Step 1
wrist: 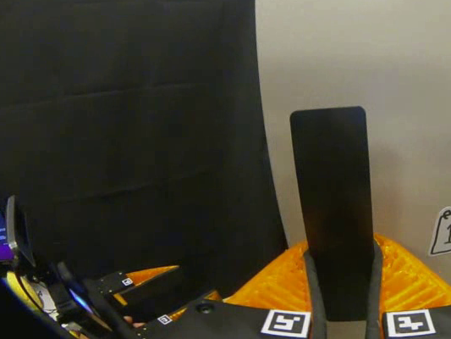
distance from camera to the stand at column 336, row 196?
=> It's roughly 9.9 cm from the lens.
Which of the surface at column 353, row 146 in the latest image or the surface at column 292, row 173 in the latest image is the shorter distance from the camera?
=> The surface at column 353, row 146 in the latest image.
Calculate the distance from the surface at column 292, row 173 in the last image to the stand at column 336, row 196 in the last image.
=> 4.8 cm or so.
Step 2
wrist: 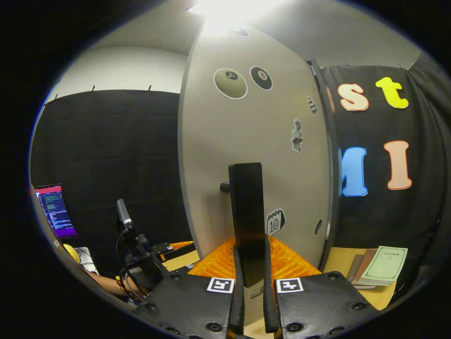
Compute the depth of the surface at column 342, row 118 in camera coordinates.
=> I'd estimate 53.1 cm.
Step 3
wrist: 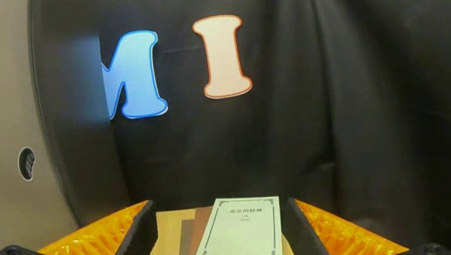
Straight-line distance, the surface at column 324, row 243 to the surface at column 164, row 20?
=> 72.0 cm or so.
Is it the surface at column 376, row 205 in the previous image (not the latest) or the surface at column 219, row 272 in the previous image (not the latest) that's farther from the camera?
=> The farther one is the surface at column 376, row 205 in the previous image (not the latest).
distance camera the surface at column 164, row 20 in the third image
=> That's 66.4 cm.
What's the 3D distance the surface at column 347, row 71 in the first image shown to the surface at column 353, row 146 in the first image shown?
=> About 5.2 cm.
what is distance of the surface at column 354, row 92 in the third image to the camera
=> It's 63.4 cm away.
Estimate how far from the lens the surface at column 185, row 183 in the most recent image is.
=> About 76.3 cm.
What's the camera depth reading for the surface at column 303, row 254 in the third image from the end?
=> Estimated at 11.6 cm.
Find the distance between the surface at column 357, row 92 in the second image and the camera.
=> 44.4 cm from the camera.
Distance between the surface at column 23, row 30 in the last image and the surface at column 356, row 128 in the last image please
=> 74.4 cm or so.
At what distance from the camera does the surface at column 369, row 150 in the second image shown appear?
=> Roughly 43.5 cm from the viewpoint.
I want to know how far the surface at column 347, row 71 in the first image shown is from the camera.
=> It's 11.3 cm away.
